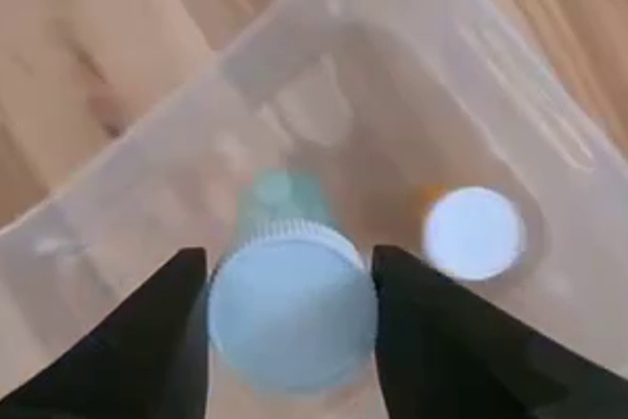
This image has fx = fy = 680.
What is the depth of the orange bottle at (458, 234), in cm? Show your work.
True span ≈ 2.8 cm
Edges: (421, 234), (524, 234)
Span in pixels = 524 - 421 = 103 px
Distance from the camera = focal length * true span / span in pixels = 680 * 2.8 / 103 = 18.5 cm
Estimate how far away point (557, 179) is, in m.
0.25
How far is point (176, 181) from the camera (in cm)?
27.5
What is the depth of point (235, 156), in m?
0.27
